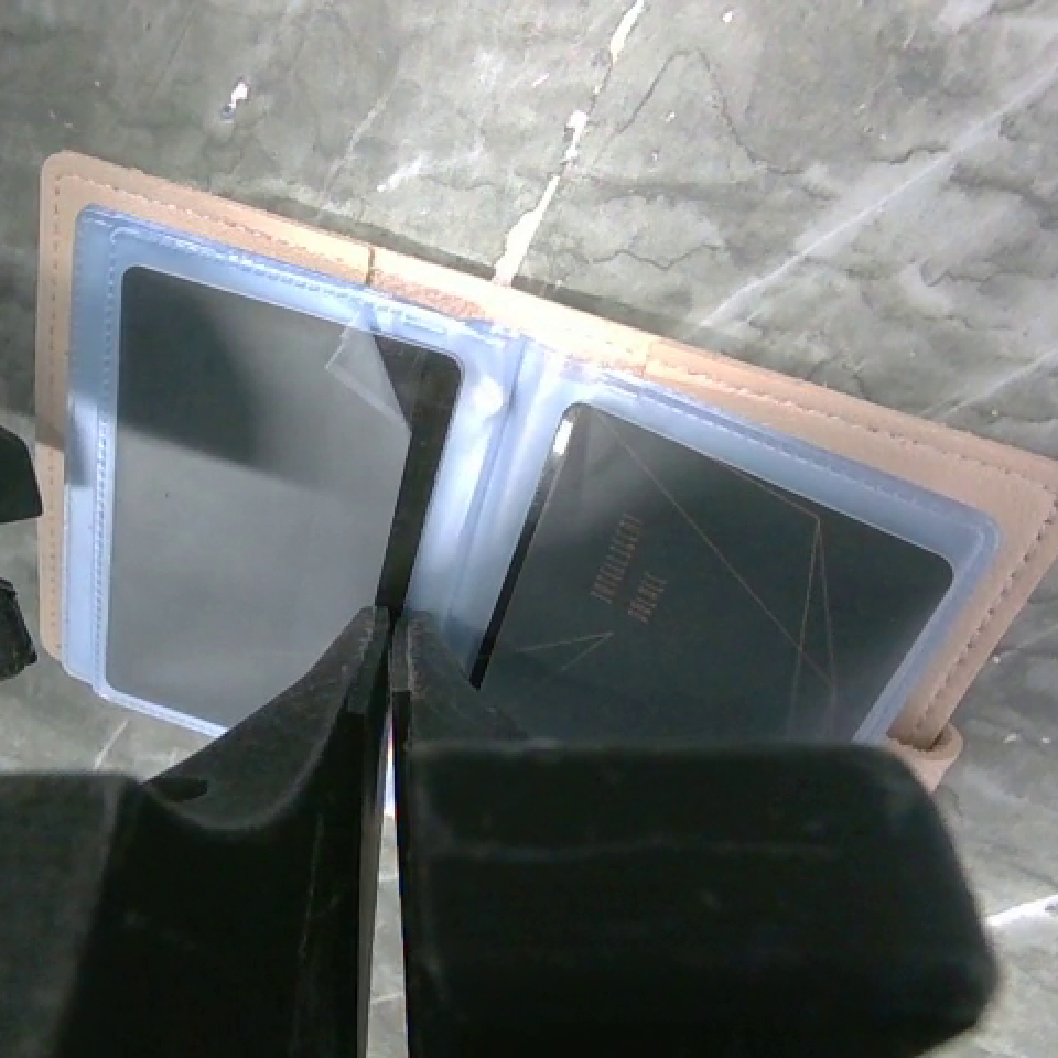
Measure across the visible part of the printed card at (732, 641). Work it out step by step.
Actual span ≈ 5.3 cm
Edge pixels: (518, 549), (870, 700)
Apparent span = √((870 - 518)² + (700 - 549)²) = 383 px
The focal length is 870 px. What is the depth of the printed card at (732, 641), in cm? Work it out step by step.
Distance from the camera = focal length × actual span / apparent span = 870 × 5.3 / 383 = 12.0 cm
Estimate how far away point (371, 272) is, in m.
0.128
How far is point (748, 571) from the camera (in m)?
0.118
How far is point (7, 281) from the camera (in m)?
0.155
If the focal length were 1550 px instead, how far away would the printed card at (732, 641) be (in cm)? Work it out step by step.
Distance from the camera = focal length × actual span / apparent span = 1550 × 5.3 / 383 = 21.4 cm
